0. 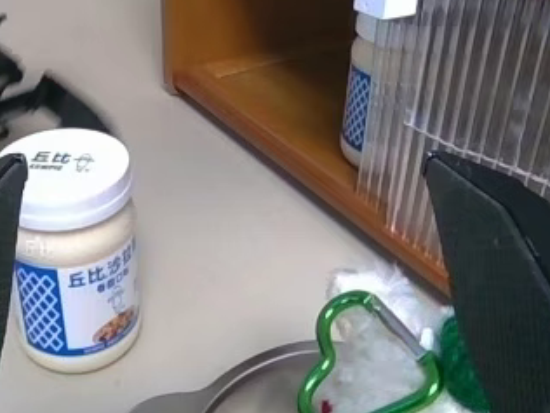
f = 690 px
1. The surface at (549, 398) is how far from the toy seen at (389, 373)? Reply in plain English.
I'd say 14 cm.
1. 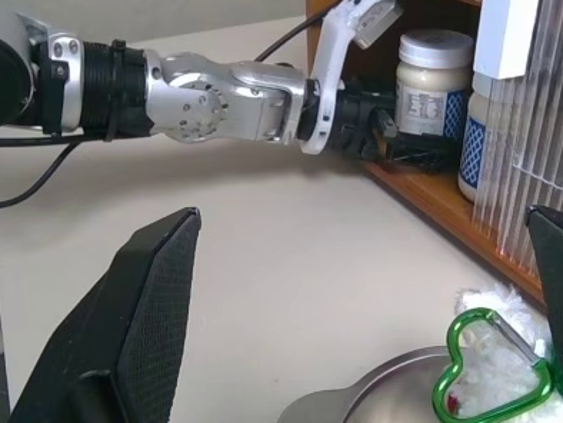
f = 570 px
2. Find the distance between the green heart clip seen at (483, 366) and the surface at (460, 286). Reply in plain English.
Approximately 14 cm.
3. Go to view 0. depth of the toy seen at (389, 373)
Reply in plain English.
Maybe 21 cm.
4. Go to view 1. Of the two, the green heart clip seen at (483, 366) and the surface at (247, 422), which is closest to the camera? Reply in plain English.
The green heart clip seen at (483, 366) is closest.
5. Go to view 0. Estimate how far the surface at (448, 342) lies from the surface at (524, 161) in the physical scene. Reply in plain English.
The distance is about 11 cm.
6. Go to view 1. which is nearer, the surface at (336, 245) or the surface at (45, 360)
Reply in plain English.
The nearer one is the surface at (45, 360).
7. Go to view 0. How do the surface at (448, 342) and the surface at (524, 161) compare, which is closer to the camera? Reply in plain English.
The surface at (448, 342).
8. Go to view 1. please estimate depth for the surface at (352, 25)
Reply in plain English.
Roughly 38 cm.
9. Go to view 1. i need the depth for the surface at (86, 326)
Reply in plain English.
It's 8 cm away.
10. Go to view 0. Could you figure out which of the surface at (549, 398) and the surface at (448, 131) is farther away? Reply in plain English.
The more distant is the surface at (448, 131).
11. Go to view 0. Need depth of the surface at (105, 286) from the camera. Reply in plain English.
I'd estimate 28 cm.
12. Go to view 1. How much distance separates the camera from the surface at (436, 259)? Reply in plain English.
The camera is 37 cm from the surface at (436, 259).
